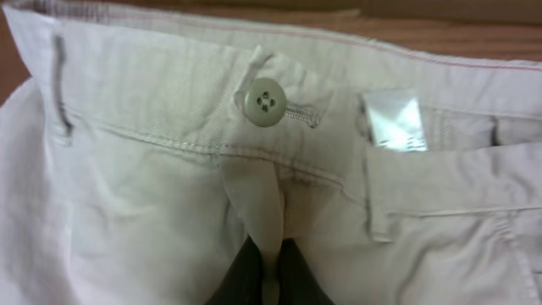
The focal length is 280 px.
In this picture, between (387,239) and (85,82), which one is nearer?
(387,239)

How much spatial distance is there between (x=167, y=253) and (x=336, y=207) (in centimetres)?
9.3

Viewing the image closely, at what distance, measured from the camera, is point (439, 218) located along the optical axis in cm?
15.1

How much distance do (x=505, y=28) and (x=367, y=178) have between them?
16.3cm

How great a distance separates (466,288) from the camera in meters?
0.14

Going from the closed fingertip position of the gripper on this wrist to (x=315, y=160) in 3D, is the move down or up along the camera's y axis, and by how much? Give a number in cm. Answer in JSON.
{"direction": "up", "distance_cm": 3.0}

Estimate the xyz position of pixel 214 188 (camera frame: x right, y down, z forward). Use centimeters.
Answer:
(-2.9, 2.0, 14.8)

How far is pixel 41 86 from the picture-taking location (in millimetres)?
172

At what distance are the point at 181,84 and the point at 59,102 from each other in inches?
3.07

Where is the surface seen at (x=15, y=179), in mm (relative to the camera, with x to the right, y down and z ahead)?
(-149, 16, 160)

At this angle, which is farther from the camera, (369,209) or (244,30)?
(244,30)

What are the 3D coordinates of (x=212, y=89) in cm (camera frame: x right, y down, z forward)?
(-3.4, -3.7, 16.4)

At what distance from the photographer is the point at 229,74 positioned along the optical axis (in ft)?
0.55

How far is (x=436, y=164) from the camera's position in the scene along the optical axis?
160 millimetres

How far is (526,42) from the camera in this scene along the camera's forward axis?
0.20 m

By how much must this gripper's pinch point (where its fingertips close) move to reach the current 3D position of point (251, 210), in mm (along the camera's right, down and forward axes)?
(-8, -5, 46)

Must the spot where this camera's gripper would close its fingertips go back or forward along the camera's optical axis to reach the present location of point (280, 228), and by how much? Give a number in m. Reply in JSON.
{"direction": "forward", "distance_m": 0.044}

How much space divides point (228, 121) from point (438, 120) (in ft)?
0.42

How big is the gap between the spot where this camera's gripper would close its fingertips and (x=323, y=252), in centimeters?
5.6

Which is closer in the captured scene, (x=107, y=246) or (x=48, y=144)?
(x=107, y=246)

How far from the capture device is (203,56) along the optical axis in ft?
0.56

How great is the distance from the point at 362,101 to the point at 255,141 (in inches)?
2.77

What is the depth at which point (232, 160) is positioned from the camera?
0.499ft

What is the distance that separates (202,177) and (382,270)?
0.347 feet

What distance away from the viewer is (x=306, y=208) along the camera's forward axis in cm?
15.2
